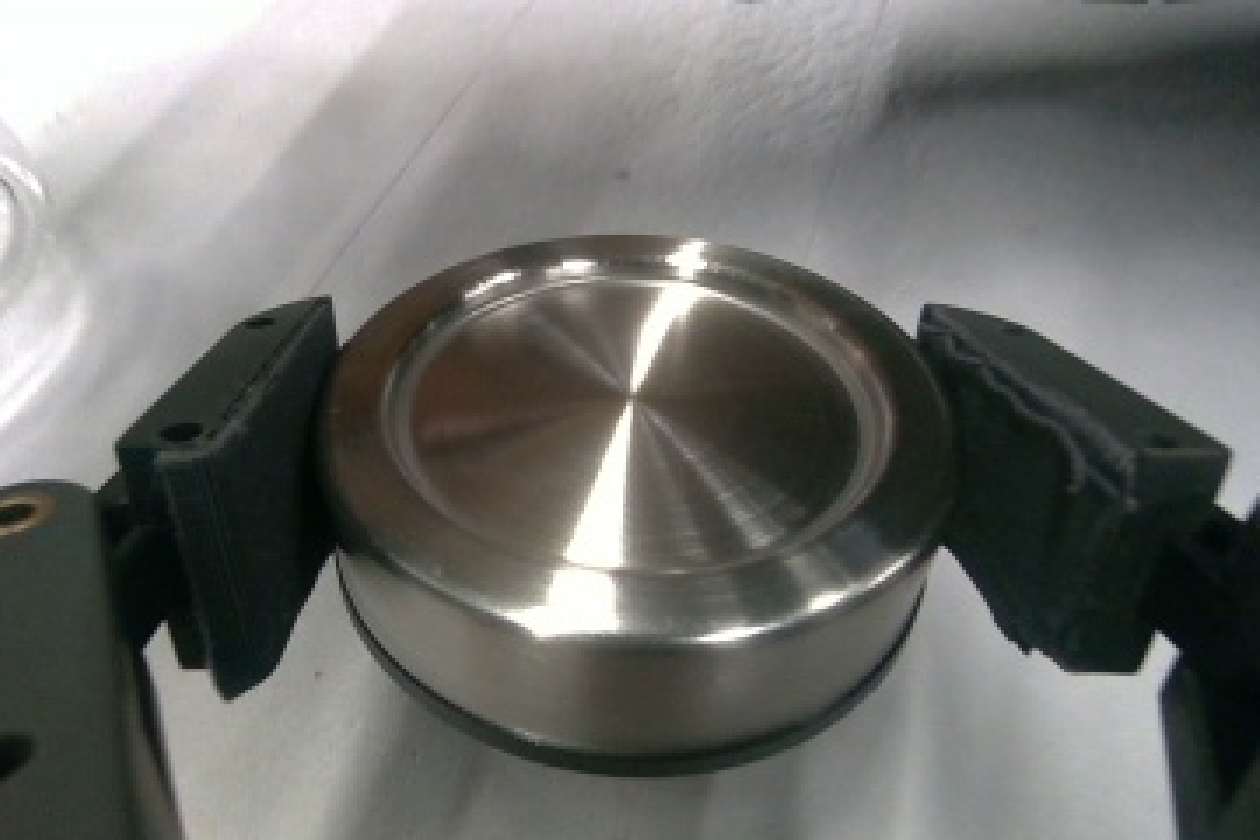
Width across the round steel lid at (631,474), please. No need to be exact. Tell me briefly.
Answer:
In reality, the round steel lid at (631,474) is 6 centimeters wide.
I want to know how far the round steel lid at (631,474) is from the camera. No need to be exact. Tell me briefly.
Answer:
The z-distance from the camera to the round steel lid at (631,474) is 8 centimeters.
